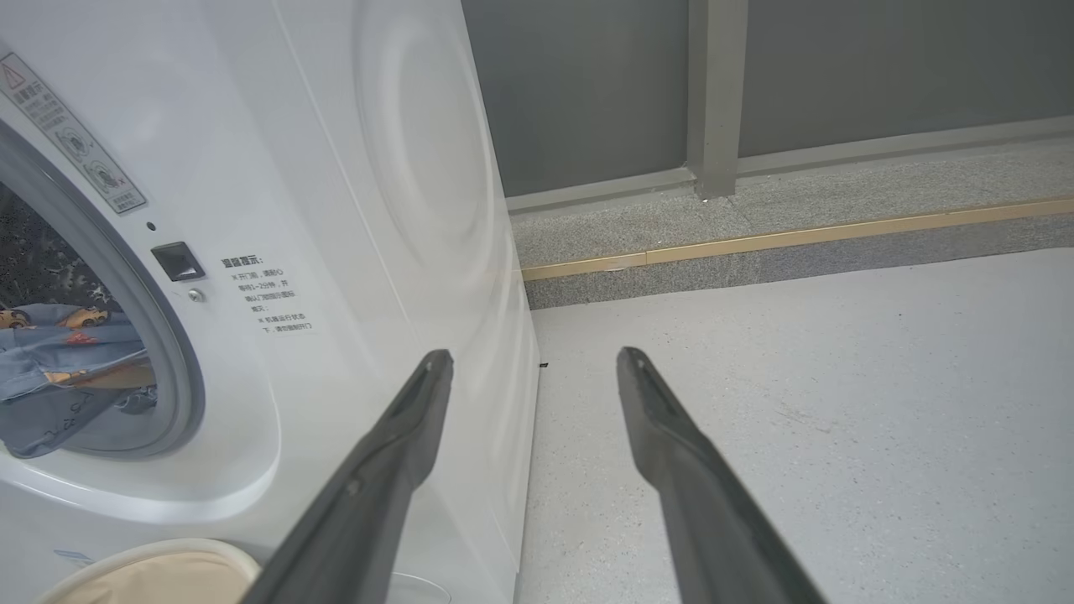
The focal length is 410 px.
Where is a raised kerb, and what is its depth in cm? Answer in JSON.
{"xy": [781, 239], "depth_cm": 87.6}
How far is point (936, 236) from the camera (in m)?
0.843
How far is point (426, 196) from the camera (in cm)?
34.4
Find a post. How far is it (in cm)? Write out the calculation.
Location: (713, 93)
Endpoints: (687, 99), (742, 100)
Span in pixels = sqrt((742 - 687)**2 + (100 - 99)**2) = 55 px
Actual span ~ 11.7 cm
Distance from the camera = focal length * actual span / span in pixels = 410 * 11.7 / 55 = 87.2 cm
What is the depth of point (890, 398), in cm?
62.9
